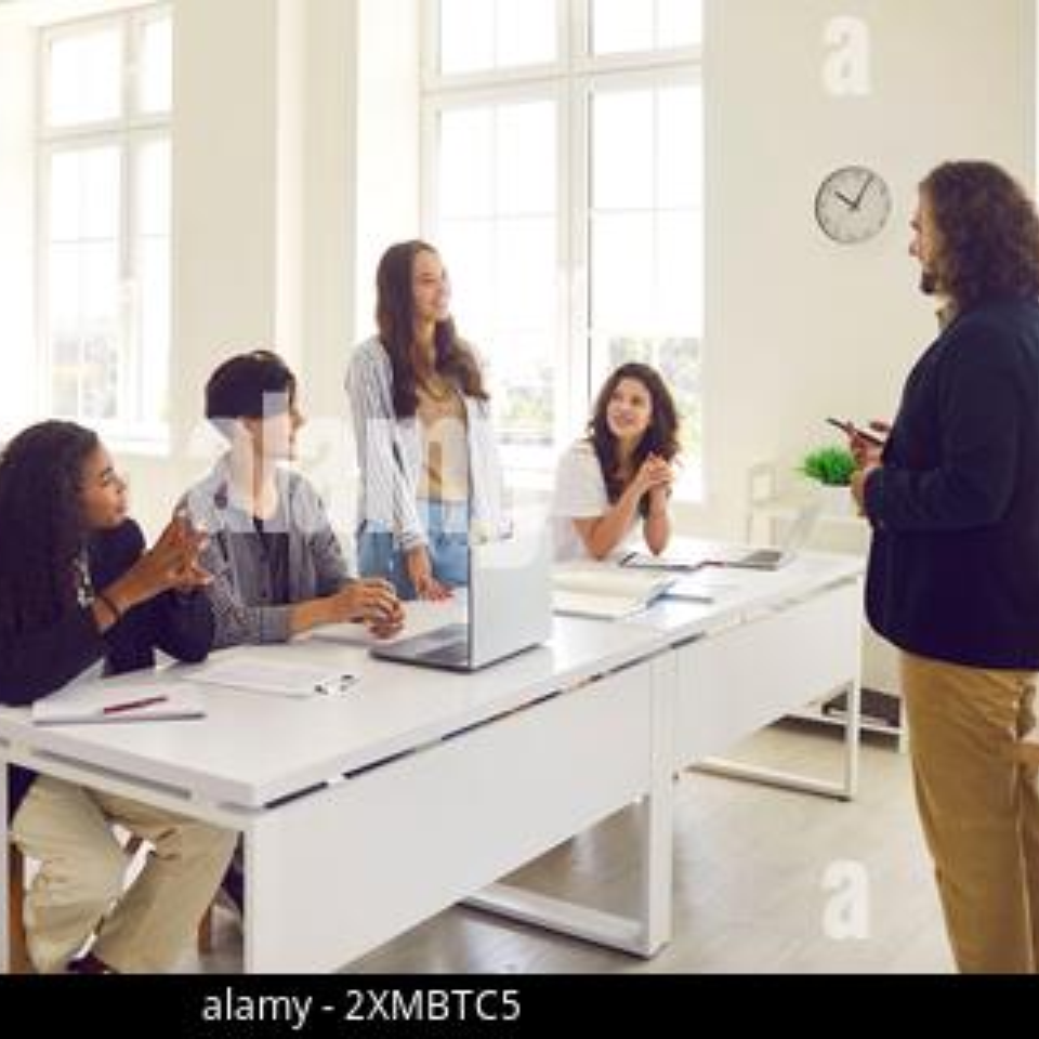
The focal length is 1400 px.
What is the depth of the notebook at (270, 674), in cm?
233.0
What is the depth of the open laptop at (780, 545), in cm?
366.4
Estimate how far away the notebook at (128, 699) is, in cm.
216.4
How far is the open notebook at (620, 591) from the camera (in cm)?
314.5
